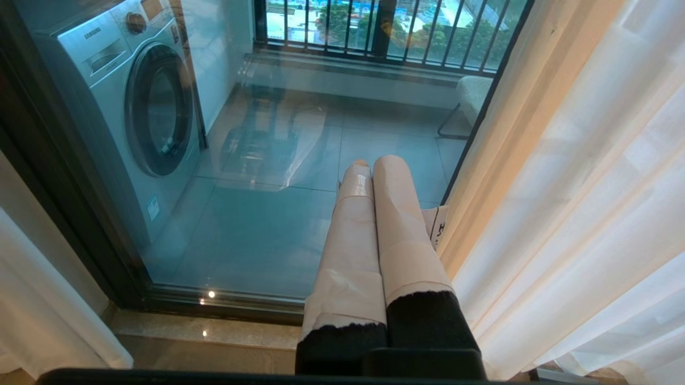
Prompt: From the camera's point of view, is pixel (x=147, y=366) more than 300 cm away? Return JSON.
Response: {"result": false}

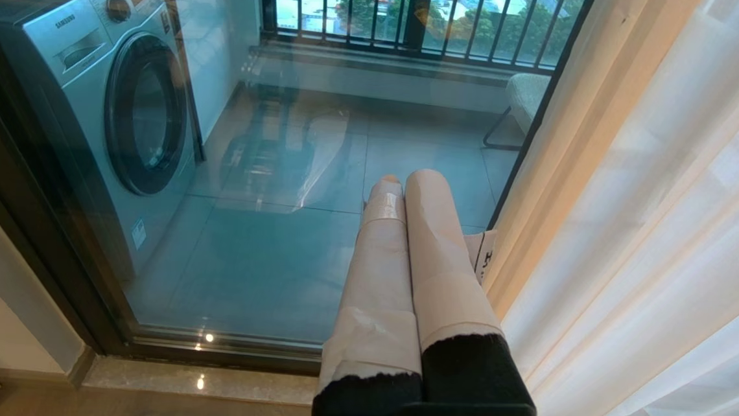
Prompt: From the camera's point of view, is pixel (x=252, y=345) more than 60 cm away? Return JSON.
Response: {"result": true}

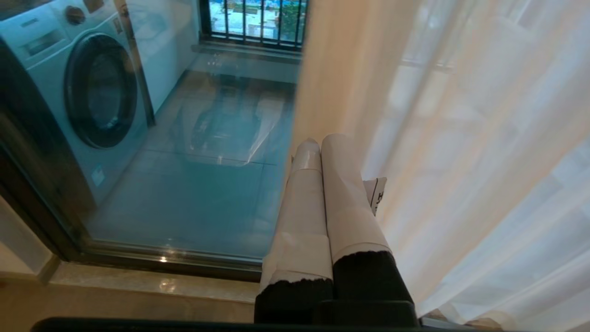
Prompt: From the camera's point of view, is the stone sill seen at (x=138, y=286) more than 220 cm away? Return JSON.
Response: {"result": false}

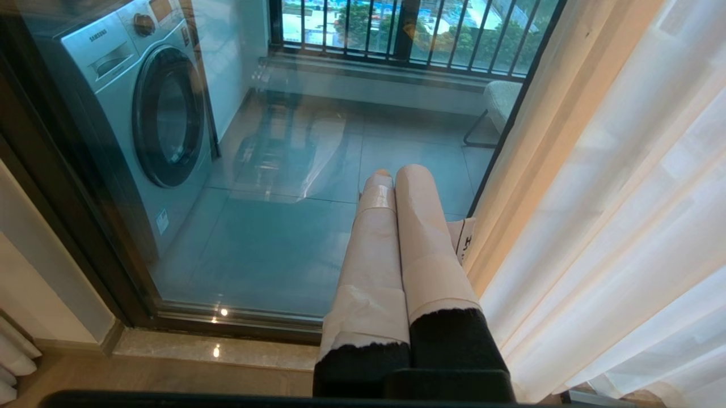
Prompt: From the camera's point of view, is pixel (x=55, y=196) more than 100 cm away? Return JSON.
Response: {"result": false}

